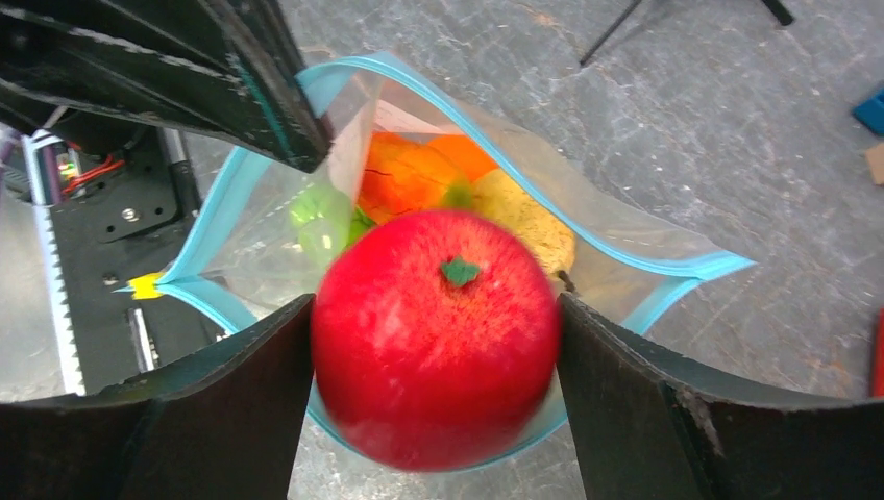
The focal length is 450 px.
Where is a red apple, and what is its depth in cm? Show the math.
Pixel: (434, 335)
Edges: (435, 210), (435, 470)
Apparent size = 470 - 210 = 260 px
Physical size ≈ 7.0 cm
Distance from the camera = focal length · physical size / apparent size = 450 · 7.0 / 260 = 12.1 cm
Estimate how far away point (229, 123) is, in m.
0.13
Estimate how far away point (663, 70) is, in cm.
38.6
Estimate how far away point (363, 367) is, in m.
0.11
